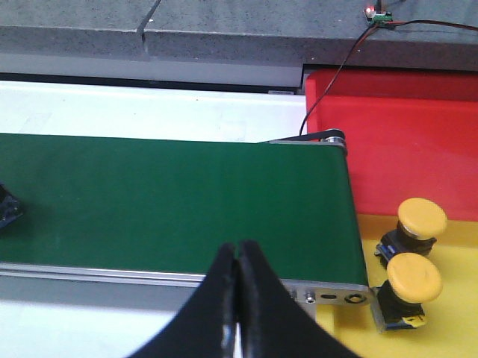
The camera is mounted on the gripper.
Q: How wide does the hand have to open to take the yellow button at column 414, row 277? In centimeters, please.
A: Something like 3.6 cm.
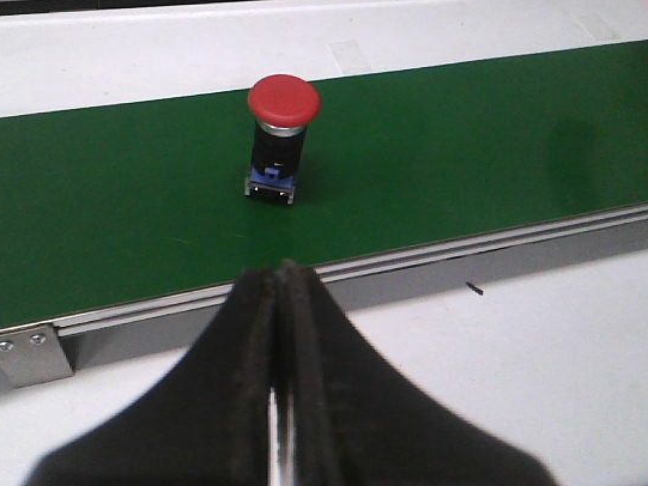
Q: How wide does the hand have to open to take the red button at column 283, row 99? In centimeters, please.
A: Something like 3.7 cm.
